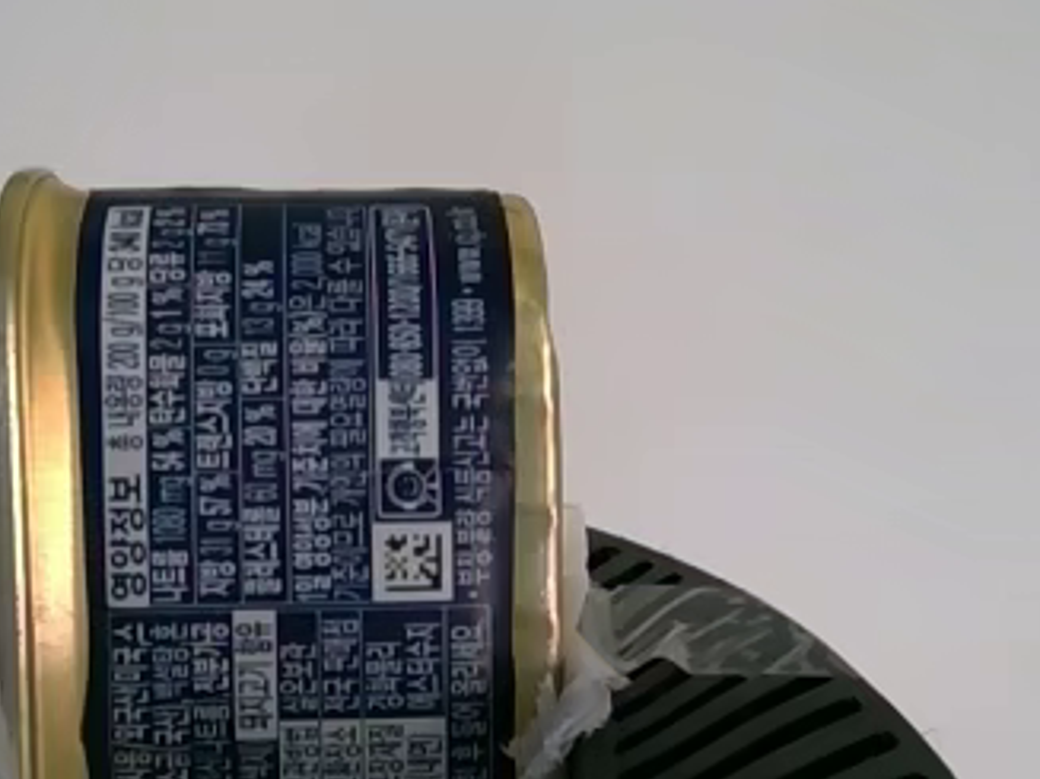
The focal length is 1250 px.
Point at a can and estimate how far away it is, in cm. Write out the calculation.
Location: (281, 402)
Endpoints: (3, 672), (559, 655)
Size in the image = √((559 - 3)² + (672 - 655)²) = 556 px
Physical size ≈ 4.4 cm
Depth = focal length · physical size / size in the image = 1250 · 4.4 / 556 = 9.9 cm
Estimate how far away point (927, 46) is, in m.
0.489
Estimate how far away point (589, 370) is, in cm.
60.9
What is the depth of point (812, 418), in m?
0.617
